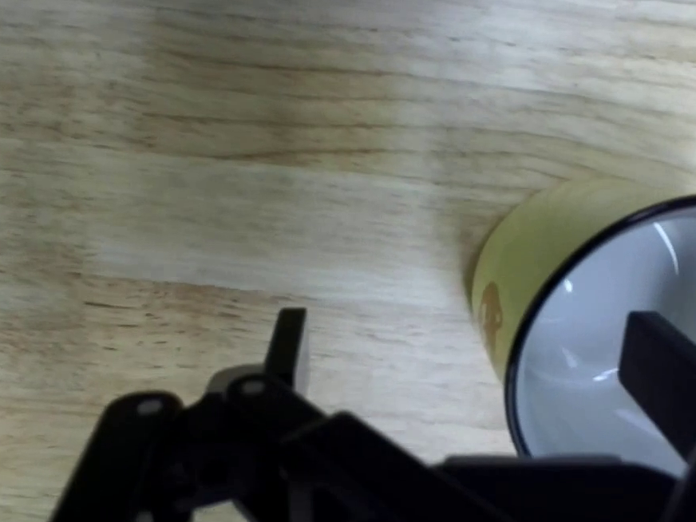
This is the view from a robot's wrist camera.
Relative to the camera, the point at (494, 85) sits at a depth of 21.2 cm.
